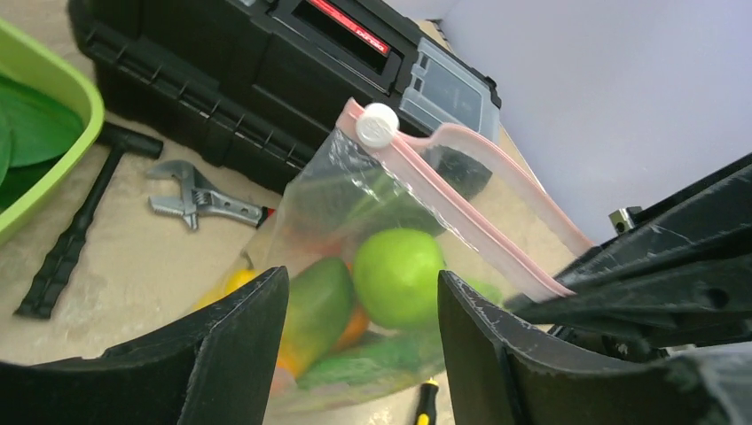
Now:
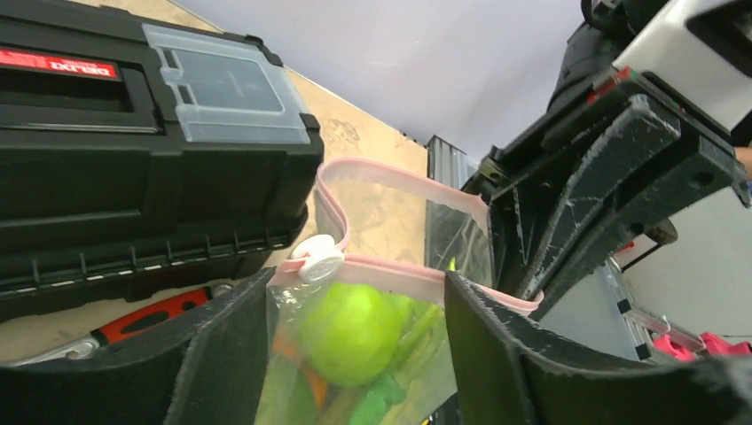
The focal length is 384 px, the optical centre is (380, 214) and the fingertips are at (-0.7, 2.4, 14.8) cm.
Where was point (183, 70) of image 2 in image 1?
[427, 71]
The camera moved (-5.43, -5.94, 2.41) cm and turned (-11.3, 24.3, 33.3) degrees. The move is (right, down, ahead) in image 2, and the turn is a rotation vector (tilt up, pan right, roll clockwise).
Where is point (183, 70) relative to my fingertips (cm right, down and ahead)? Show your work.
Match in image 1: (427, 71)
Lens distortion: small
Without the rotation = (427, 71) rotated by (11.3, -24.3, -33.3) degrees = (133, 11)
Parallax in y = 11 - 70 = -59 px
Pixels from centre = 11 - 214 = -203 px
Depth = (focal length × move down - pixels from centre × move ahead) / parallax = (384 × (-5.94) - (-203) × 2.41) / (-59) = (-2280.96 - (-489.23)) / (-59) = -1791.73 / (-59) = 30.4 cm
Right of the camera ≈ -15.9 cm
Down from the camera ≈ -11.5 cm
Offset = (right, down, depth) - fingertips = (-15.9, -11.5, 30.4) - (-0.7, 2.4, 14.8) = (-15.2, -13.9, 15.6) cm
If I closed now, would that point be between the fingertips? no
